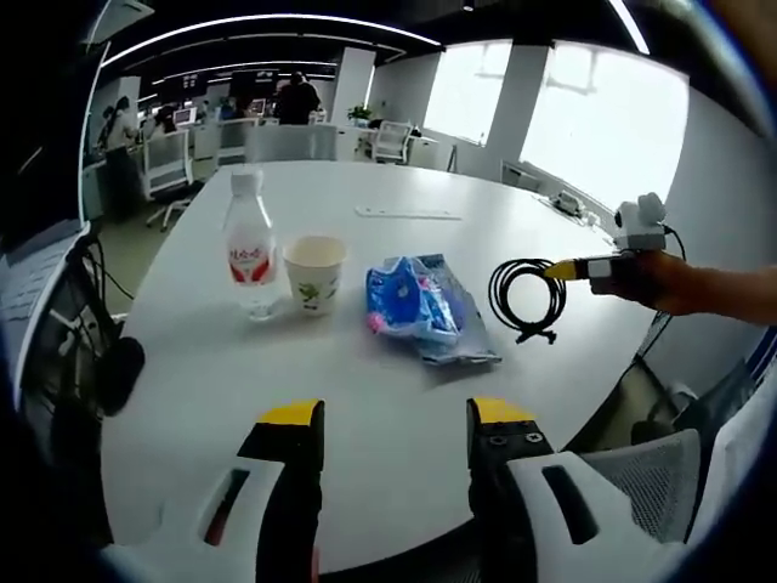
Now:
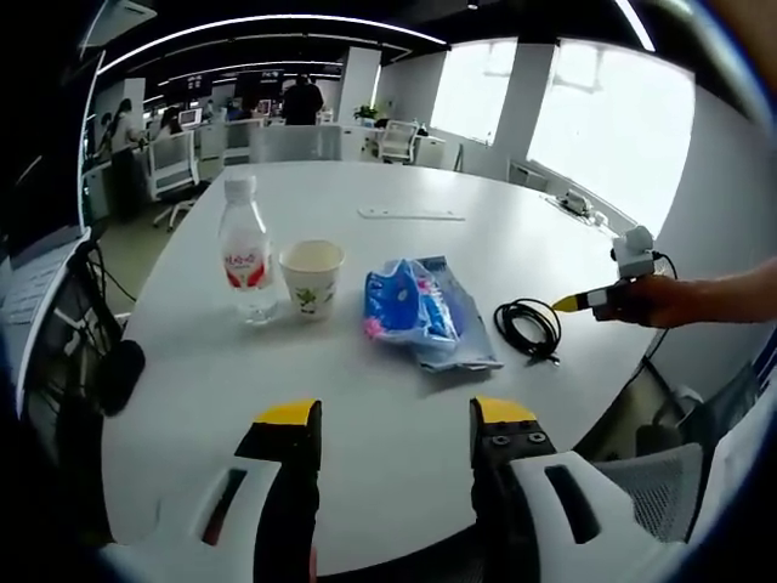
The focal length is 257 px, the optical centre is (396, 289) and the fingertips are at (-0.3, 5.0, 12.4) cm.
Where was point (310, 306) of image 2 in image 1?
[313, 302]
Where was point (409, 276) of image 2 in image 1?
[410, 272]
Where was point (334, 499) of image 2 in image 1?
[338, 494]
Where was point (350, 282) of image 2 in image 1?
[350, 279]
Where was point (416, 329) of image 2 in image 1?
[418, 323]
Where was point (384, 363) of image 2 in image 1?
[387, 357]
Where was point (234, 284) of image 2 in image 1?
[238, 279]
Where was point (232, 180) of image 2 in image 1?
[238, 174]
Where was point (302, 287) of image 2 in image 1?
[306, 282]
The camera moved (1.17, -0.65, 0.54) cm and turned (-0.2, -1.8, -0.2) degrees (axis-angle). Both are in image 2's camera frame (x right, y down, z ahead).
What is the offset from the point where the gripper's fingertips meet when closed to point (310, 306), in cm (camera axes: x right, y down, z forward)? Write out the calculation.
In image 1: (313, 302)
Lens distortion: small
Corrected for the turn = (313, 302) rotated by (0.2, 1.8, 0.2) degrees = (322, 301)
Disparity in x = 322 - 310 = 12 px
Pixels from centre = 322 - 396 = -74 px
Depth = (focal length · move right - pixels from centre · move ahead) / disparity = (257 · 1.17 - (-74) · 0.54) / 12 = (300.69 - (-39.96)) / 12 = 340.65 / 12 = 28.4 cm
Right of the camera ≈ -9.9 cm
Down from the camera ≈ 2.0 cm
From the fingertips = (right, down, depth) - fingertips = (-9.9, 2.0, 28.4) - (-0.3, 5.0, 12.4) = (-9.6, -3.0, 16.0) cm
Between the fingers? no
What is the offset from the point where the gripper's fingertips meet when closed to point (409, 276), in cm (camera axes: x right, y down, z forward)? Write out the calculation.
In image 1: (410, 272)
Lens distortion: small
Corrected for the turn = (410, 272) rotated by (0.2, 1.8, 0.2) degrees = (418, 271)
Disparity in x = 418 - 409 = 9 px, too small to triangulate
Depth by eye ≈ 33.0 cm
Right of the camera = (x - centre x) · depth / focal length = (409 - 396) · 33.0 / 257 = 1.7 cm
Down from the camera = (y - centre y) · depth / focal length = (276 - 289) · 33.0 / 257 = -1.7 cm
From the fingertips = (right, down, depth) - fingertips = (1.7, -1.7, 33.0) - (-0.3, 5.0, 12.4) = (2.0, -6.7, 20.6) cm
Between the fingers? no
